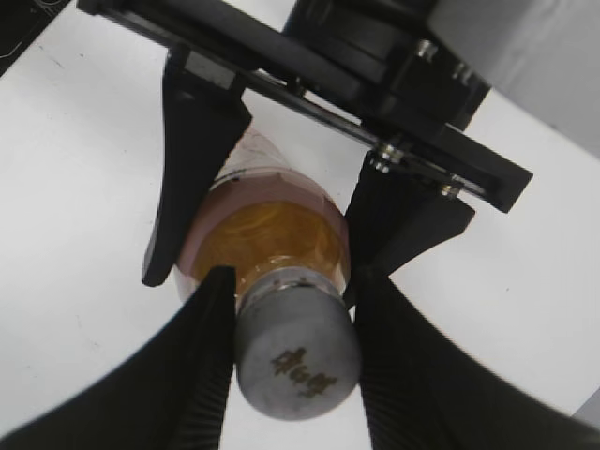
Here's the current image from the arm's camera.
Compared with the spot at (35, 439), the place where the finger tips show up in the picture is higher.
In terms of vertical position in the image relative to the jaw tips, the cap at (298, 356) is further down.
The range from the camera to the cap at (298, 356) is 10.3 cm.
